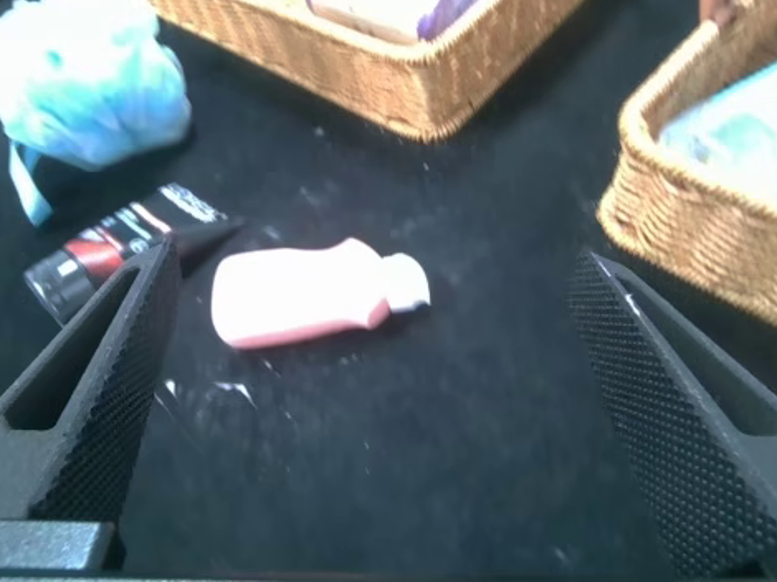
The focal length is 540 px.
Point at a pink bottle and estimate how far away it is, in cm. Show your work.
Location: (295, 295)
Edge pixels: (212, 305), (425, 277)
Size in pixels = √((425 - 212)² + (305 - 277)²) = 215 px
Actual size ≈ 11.8 cm
Depth = focal length · actual size / size in pixels = 540 · 11.8 / 215 = 29.6 cm
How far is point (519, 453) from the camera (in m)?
0.243
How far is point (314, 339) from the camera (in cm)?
30.1
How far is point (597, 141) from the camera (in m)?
0.315
